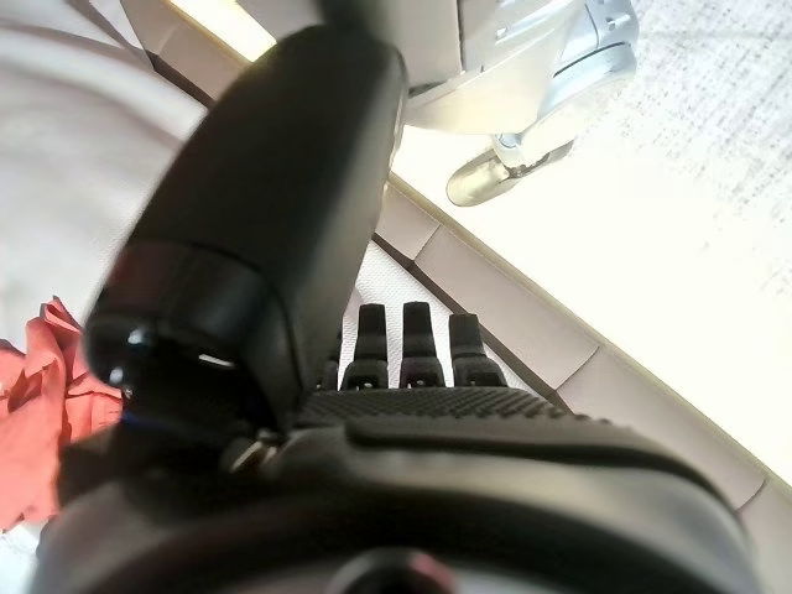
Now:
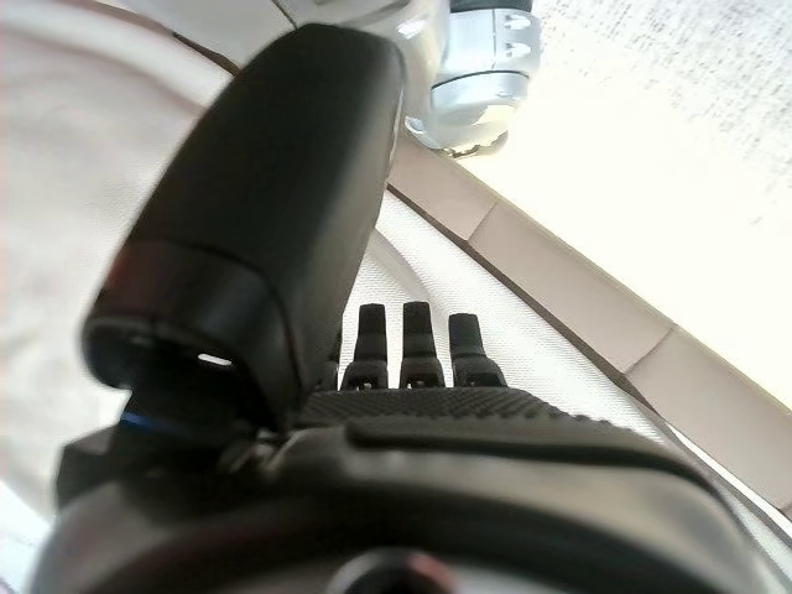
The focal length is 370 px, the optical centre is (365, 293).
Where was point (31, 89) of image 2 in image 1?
[13, 117]
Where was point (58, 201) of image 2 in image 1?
[32, 217]
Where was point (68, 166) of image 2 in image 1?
[42, 187]
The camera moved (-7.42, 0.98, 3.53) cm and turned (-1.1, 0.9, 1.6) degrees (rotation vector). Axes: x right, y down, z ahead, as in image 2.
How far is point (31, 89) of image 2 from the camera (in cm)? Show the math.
Match in image 1: (13, 117)
Lens distortion: small
With the camera's turn undone = (13, 117) rotated by (1.1, -0.9, -1.6) degrees = (-7, 116)
Shift in x = -7 − 31 = -38 px
Pixels from centre = -7 − 365 = -372 px
Depth = (focal length × move right − pixels from centre × move ahead) ÷ shift = (370 × (-7.42) − (-372) × 3.53) ÷ (-38) = (-2745.4 − (-1313.16)) ÷ (-38) = -1432.24 ÷ (-38) = 37.7 cm
